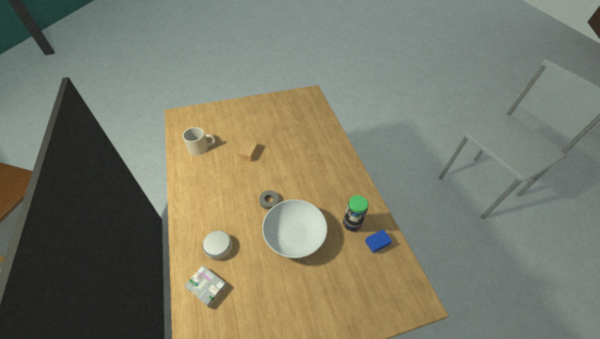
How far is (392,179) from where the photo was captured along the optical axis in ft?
7.243

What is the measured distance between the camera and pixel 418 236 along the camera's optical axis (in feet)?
6.308

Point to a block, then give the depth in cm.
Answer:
(378, 240), 92.8 cm

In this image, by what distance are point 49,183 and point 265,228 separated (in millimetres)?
639

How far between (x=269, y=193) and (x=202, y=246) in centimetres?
27.7

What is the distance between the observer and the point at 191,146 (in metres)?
1.123

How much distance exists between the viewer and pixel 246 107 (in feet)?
4.434

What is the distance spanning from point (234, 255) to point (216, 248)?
6.2cm

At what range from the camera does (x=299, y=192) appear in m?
1.068

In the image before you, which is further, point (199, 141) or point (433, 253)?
point (433, 253)

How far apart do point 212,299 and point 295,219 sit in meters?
0.342

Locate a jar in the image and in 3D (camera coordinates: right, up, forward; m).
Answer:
(355, 213), at (0.164, -0.130, 0.890)

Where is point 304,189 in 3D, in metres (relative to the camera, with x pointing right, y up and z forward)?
(0.016, -0.071, 1.077)

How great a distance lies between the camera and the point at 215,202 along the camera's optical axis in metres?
1.031

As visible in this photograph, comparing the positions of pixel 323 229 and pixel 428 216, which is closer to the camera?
pixel 323 229

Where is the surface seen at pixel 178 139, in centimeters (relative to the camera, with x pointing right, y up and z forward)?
(-49.0, 12.1, 121.5)

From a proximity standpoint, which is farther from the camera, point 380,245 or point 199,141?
point 199,141

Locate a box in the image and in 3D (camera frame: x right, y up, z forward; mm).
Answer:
[205,286], at (-259, -322, 826)

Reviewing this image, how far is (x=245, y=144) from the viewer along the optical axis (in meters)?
1.161

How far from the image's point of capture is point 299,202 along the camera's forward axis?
3.230 feet
